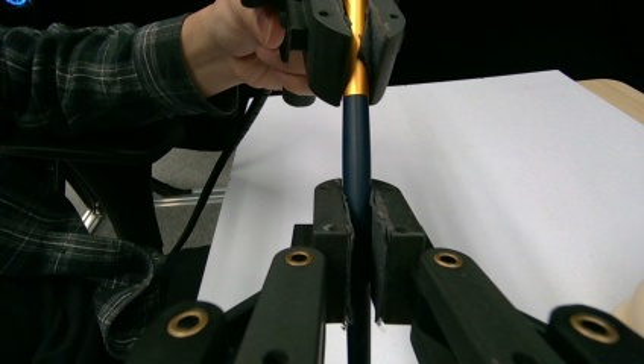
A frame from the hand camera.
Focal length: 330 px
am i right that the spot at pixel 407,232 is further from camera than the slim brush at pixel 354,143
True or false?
false
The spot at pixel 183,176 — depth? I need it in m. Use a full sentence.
The distance between the lens and the spot at pixel 183,176 is 1.395 m.
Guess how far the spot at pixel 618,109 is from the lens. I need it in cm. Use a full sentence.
The camera sees the spot at pixel 618,109 at a depth of 43.1 cm.
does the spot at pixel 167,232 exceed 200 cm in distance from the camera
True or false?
false
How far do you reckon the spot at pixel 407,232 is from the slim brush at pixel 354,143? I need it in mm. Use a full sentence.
The real-world distance between the spot at pixel 407,232 and the slim brush at pixel 354,143 is approximately 35 mm.
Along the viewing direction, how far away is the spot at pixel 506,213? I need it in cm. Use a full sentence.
From where the picture was taken, the spot at pixel 506,213 is about 31.1 cm away.
